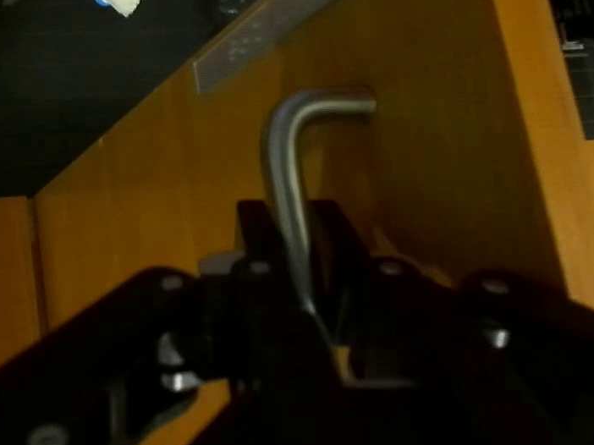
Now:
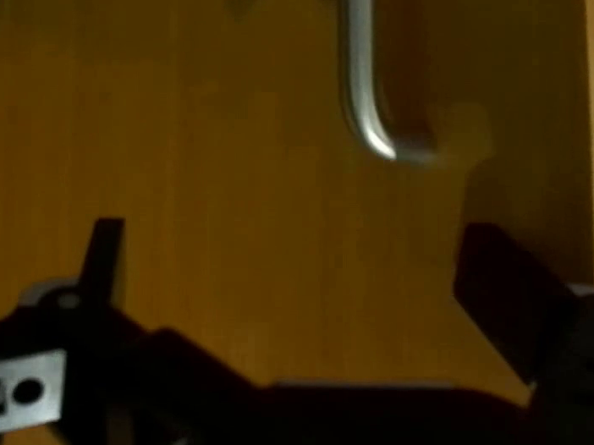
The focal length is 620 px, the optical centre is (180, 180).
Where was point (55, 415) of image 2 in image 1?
on the gripper
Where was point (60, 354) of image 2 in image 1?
on the gripper
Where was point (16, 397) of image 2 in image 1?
on the gripper
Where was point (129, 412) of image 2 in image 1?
on the gripper
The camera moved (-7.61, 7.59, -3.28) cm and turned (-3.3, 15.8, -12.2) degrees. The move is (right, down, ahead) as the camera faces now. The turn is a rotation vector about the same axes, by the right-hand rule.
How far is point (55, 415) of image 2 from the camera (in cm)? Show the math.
Match in image 1: it moves with the camera, so can't triangulate
Depth by eye ≈ 11.5 cm
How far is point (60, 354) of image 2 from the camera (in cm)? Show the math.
Match in image 1: it moves with the camera, so can't triangulate
Depth by eye ≈ 10.8 cm
